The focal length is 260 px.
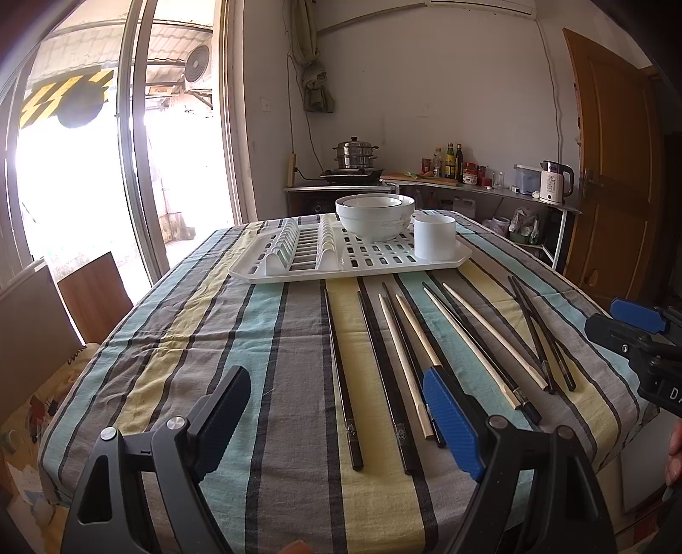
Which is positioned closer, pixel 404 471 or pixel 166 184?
pixel 404 471

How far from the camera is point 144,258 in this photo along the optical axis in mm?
980

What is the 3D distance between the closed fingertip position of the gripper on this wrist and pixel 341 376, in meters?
0.088

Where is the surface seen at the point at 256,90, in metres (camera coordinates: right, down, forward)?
(-0.485, -1.233, 1.139)

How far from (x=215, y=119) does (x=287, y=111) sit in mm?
490

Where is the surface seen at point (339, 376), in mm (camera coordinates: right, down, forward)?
(2, 66, 214)

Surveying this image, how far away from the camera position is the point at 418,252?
0.397 m

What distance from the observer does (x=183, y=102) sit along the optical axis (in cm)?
202.1

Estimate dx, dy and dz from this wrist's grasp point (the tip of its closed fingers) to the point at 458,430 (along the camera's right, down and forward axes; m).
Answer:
(0.041, 0.010, -0.057)

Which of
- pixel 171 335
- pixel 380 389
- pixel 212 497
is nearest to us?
pixel 212 497

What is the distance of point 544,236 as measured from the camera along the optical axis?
4.322ft

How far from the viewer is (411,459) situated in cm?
14.1

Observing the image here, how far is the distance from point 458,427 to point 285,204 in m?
1.772

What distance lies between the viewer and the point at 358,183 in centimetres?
145.1

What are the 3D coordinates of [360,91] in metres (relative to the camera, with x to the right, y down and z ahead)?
(0.165, -1.525, 1.488)

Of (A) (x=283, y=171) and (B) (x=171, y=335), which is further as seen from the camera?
(A) (x=283, y=171)

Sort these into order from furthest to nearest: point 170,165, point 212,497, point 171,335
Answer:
point 170,165 → point 171,335 → point 212,497

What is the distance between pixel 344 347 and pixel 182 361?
17.0cm

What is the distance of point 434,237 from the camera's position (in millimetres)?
365

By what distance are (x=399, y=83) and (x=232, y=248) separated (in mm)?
1767

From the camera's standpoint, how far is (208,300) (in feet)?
1.116

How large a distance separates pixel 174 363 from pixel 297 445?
0.164m

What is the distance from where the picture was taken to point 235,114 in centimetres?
116.6

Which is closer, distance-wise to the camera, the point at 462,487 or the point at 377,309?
the point at 462,487

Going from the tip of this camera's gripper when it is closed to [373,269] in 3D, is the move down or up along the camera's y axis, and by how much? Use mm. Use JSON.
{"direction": "up", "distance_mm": 74}

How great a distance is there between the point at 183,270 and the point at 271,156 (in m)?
1.284

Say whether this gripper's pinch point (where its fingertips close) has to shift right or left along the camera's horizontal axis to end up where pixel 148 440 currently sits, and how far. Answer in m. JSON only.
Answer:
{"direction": "left", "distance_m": 0.060}
